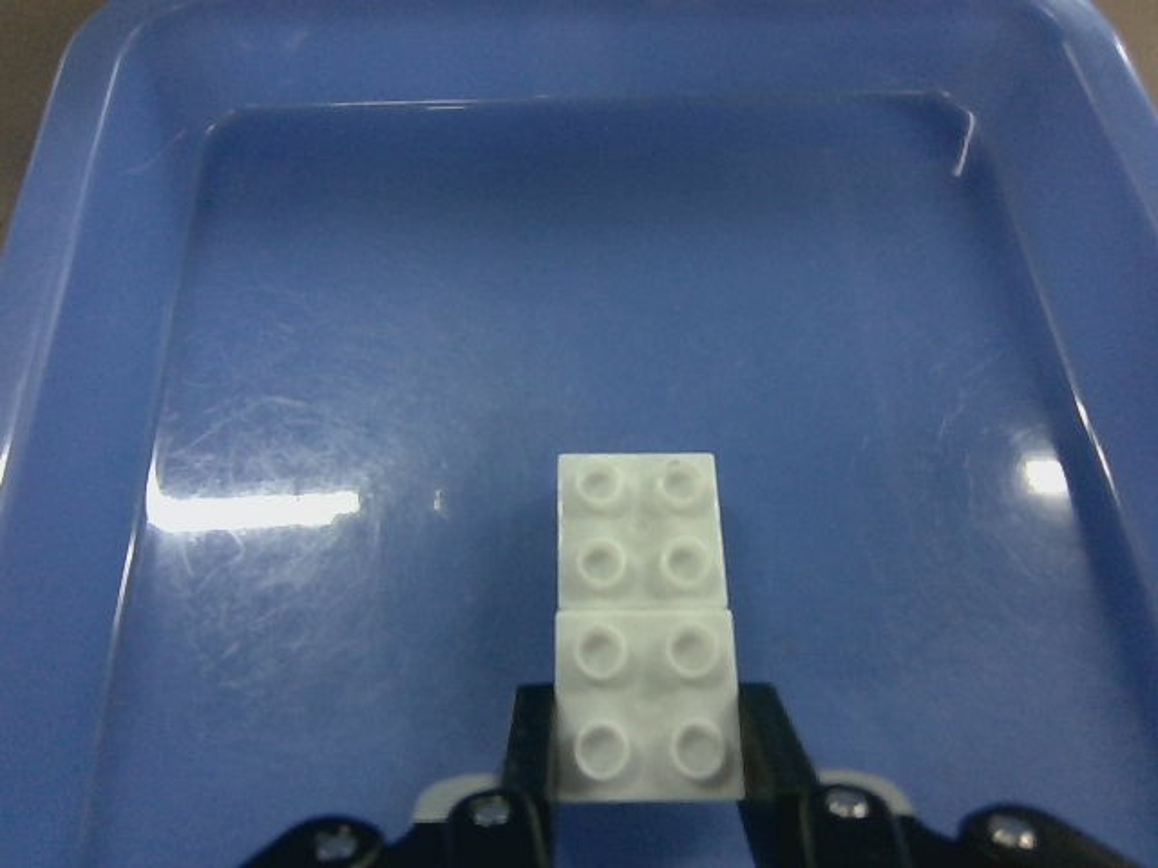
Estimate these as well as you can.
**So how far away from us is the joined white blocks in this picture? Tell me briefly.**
Close to 15.7 cm.

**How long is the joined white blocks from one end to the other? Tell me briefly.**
close to 6.2 cm

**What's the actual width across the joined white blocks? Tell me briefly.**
About 3.1 cm across.

